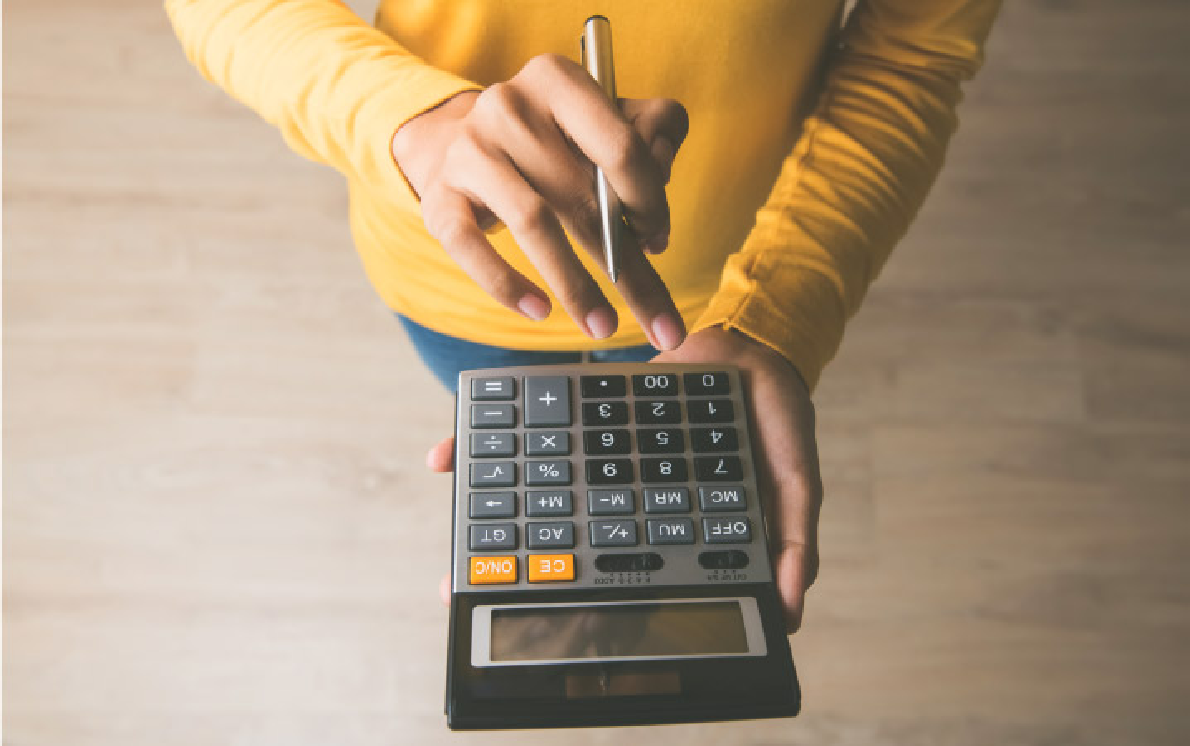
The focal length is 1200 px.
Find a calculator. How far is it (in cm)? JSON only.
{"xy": [612, 552], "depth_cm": 60.5}
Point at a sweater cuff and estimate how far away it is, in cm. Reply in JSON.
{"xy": [783, 314], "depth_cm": 65.4}
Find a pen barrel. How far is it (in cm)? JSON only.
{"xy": [602, 188], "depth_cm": 53.5}
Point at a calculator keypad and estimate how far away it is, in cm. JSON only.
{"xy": [607, 479], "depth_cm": 62.9}
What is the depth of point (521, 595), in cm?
59.2
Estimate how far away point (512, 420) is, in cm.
64.5
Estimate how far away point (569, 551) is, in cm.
60.5
